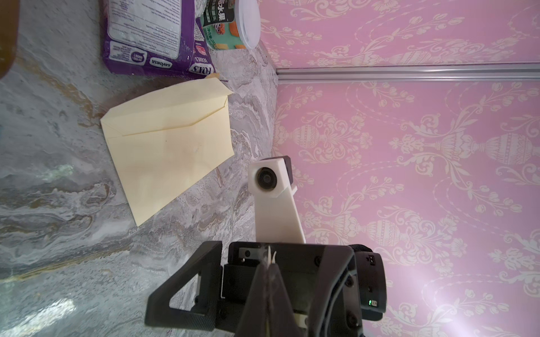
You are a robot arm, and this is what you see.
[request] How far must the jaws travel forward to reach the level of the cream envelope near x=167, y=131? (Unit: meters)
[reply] 0.166 meters.
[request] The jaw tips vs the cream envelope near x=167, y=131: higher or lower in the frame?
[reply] Lower.
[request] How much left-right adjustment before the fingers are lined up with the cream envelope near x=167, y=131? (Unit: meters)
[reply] Left 0.124 meters.
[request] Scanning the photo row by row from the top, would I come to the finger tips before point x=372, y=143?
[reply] No.
